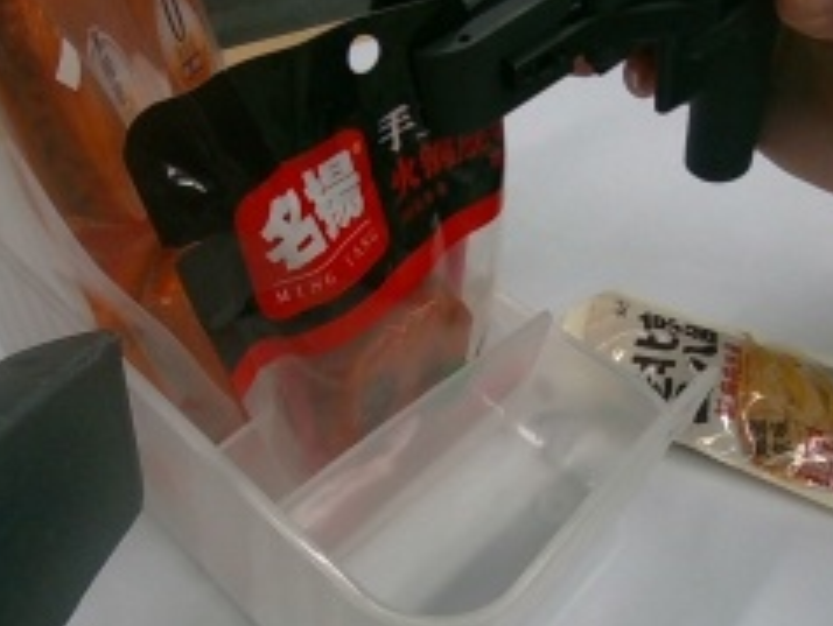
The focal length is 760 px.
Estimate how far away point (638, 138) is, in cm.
50.0
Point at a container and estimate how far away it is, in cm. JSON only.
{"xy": [400, 564], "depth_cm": 25.9}
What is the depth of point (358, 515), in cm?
25.3
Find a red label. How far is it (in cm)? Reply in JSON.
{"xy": [309, 218], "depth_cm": 17.3}
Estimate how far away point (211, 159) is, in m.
0.15
